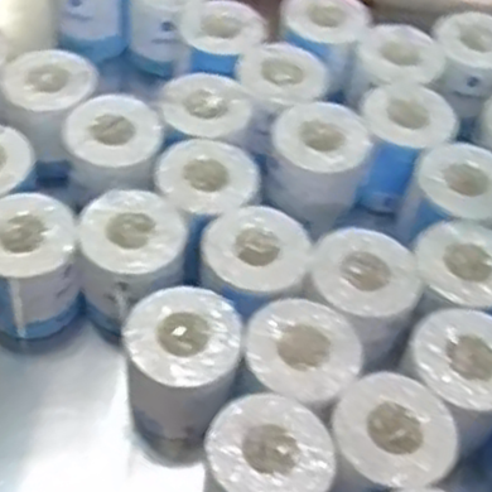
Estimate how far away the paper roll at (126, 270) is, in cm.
87.8
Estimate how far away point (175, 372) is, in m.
0.767
